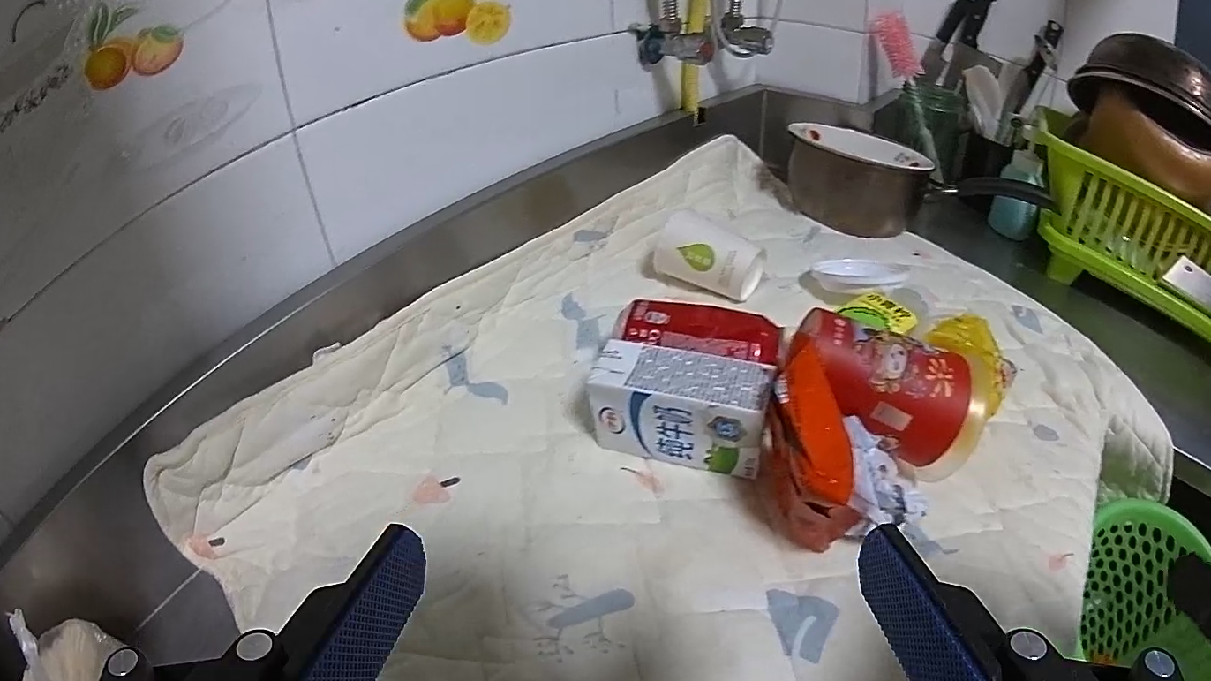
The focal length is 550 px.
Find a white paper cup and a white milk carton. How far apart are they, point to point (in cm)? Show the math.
White paper cup: at (694, 250), depth ~ 46.4 cm
White milk carton: at (674, 405), depth ~ 31.4 cm
Difference across the image ~ 12.9 cm
Depth difference = 46.4 - 31.4 = 15.0 cm
Straight-line distance = sqrt(difference across the image**2 + depth difference**2) = sqrt(12.9**2 + 15.0**2) = 19.8 cm
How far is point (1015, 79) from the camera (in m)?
0.631
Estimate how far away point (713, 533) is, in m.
0.314
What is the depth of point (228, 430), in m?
0.269
